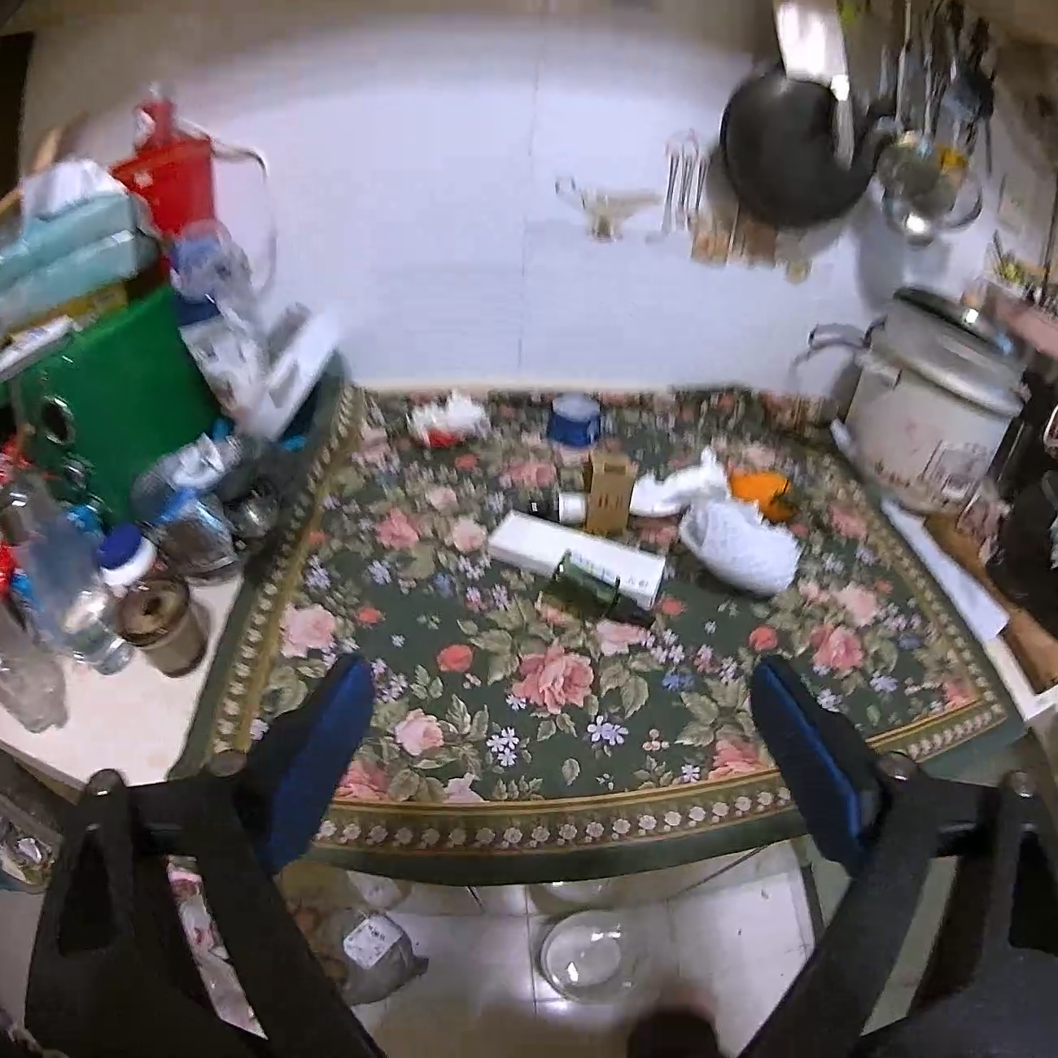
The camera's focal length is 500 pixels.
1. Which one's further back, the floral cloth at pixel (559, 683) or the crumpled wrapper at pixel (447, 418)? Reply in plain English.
The crumpled wrapper, it's more distant.
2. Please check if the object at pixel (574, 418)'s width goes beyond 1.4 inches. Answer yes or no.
yes
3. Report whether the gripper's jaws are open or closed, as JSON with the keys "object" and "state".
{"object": "gripper jaws", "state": "open"}
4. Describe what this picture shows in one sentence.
A two-fingered gripper reaches toward a table covered with a dark green floral cloth, with small items scattered on it, clutter on the left, and a pot and hanging kitchen utensils on the right.
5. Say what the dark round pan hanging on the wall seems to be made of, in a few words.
Dark metal
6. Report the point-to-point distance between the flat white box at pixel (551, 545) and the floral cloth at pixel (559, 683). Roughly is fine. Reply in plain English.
Around 5 inches.
